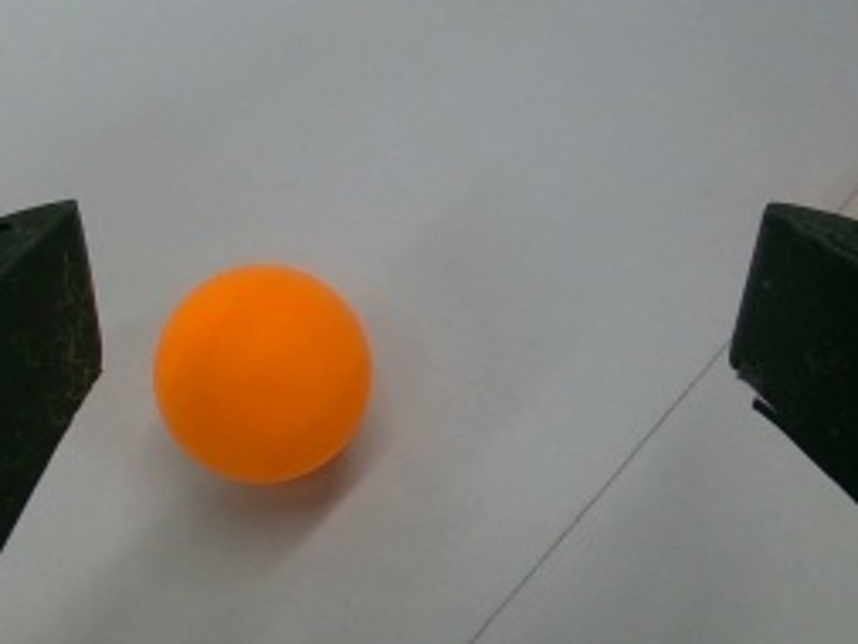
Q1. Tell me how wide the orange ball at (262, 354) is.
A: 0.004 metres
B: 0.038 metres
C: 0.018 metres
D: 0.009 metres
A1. B: 0.038 metres

